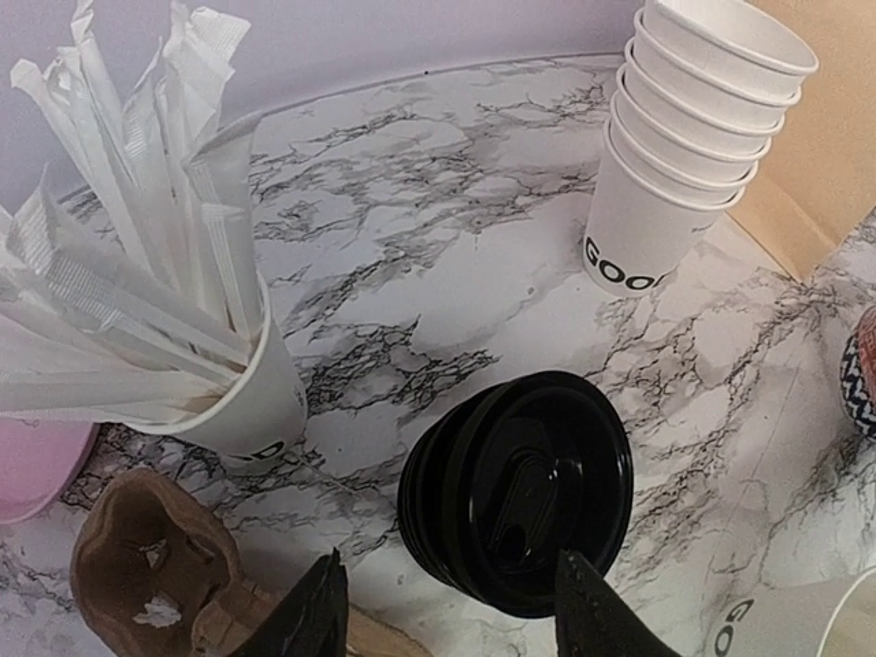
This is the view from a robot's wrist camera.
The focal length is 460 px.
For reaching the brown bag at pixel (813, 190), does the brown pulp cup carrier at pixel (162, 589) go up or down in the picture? Up
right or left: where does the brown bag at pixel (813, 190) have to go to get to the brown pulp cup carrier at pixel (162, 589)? Left
